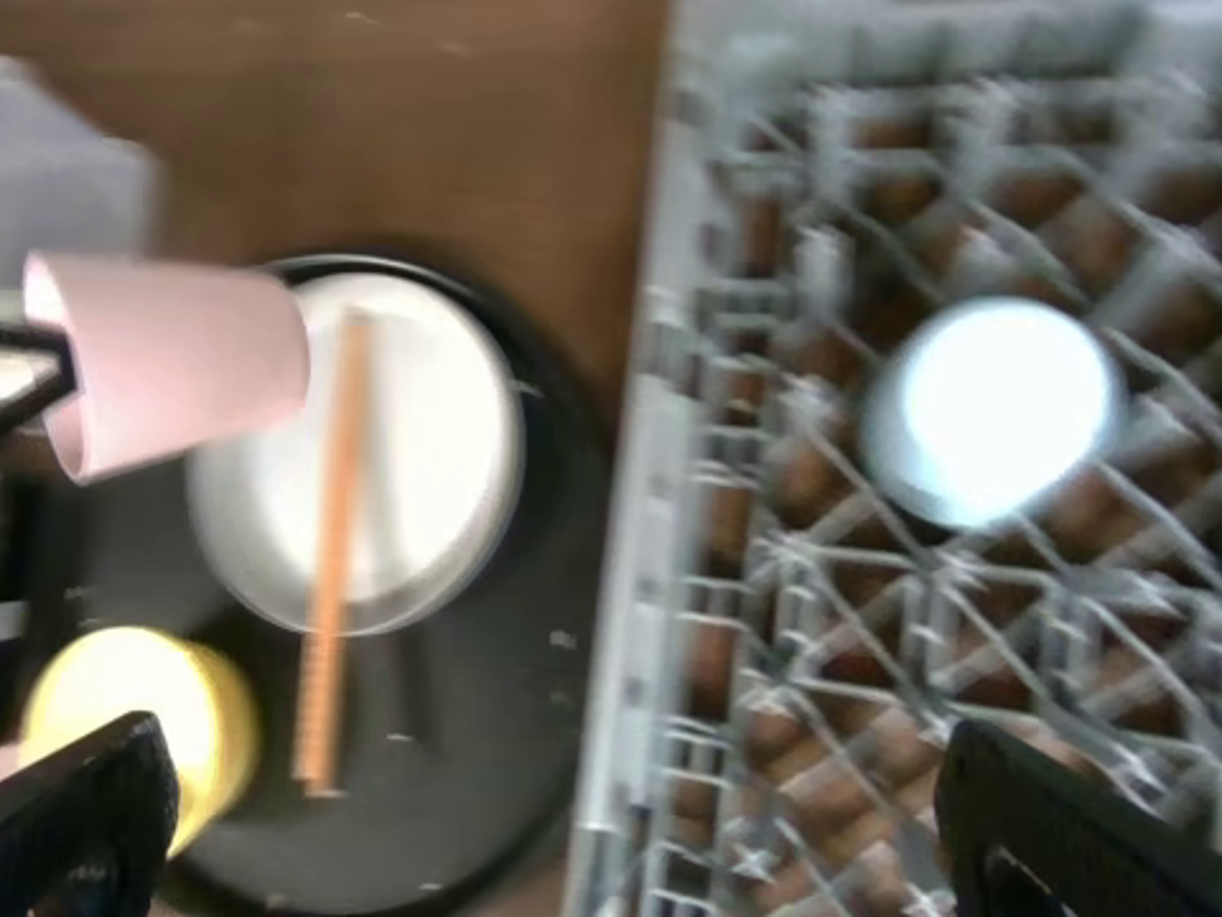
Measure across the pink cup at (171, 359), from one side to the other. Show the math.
Real size ≈ 8.0 cm
Edge pixels: (154, 262), (188, 447)
Apparent size = sqrt((188 - 154)^2 + (447 - 262)^2) = 188 px
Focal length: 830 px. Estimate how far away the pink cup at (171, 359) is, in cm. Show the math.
Distance = focal length * real size / apparent size = 830 * 8.0 / 188 = 35.3 cm
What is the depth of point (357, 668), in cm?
43.6
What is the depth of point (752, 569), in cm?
36.6
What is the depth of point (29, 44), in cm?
60.0
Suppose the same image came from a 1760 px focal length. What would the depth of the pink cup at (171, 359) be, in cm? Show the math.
Distance = focal length * real size / apparent size = 1760 * 8.0 / 188 = 74.9 cm
